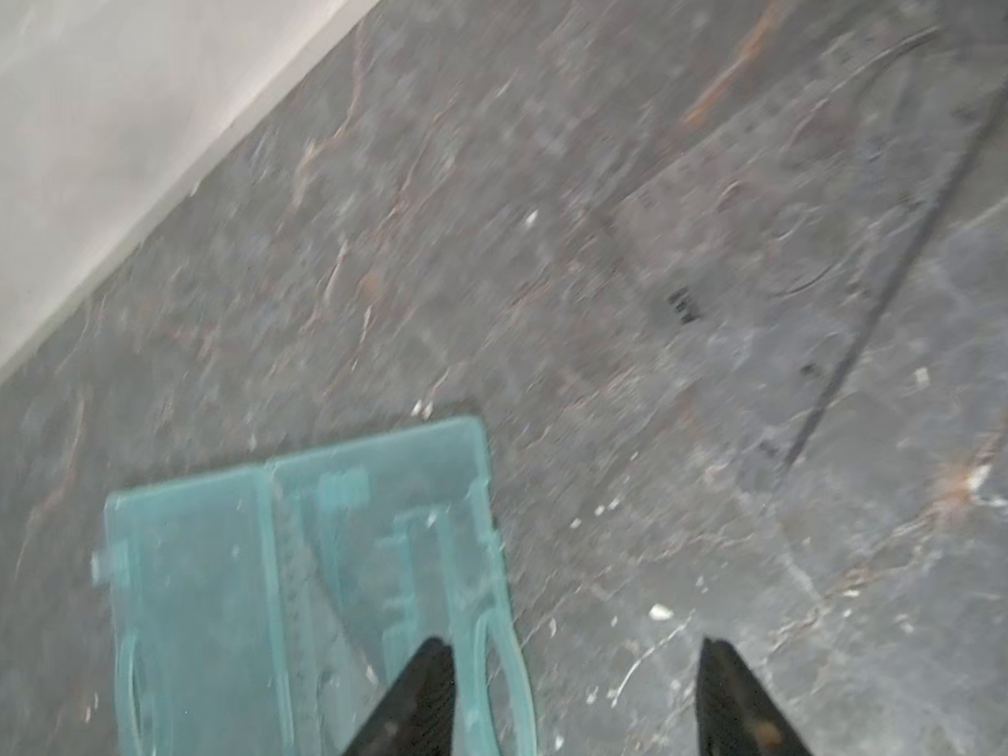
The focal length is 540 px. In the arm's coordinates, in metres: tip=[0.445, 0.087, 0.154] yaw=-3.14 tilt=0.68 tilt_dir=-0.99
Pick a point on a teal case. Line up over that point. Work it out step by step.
Teal case: pixel (196, 622)
Spot straight below the gripper: (724, 515)
Offset right in the image ≈ -0.330 m
Offset up in the image ≈ -0.089 m
Image right, in the arm's axes = (cos(yaw), sin(yaw)) = (cos(-3.14), sin(-3.14)) = (-1.000, -0.002)
Image up, in the arm's axes = (-sin(yaw), cos(yaw)) = (0.002, -1.000)
Move = offset right × image right + offset up × image up = -0.330 × (-1.000, -0.002) + (-0.089) × (0.002, -1.000) = (0.330, 0.090) m
New position = tip + move = (0.445, 0.087) + (0.330, 0.090) = (0.775, 0.177) m
Length of the move = √(0.330² + 0.090²) = 0.342 m
Already lined up (within 0.02 m)? 0.342 ≥ 0.02, so no
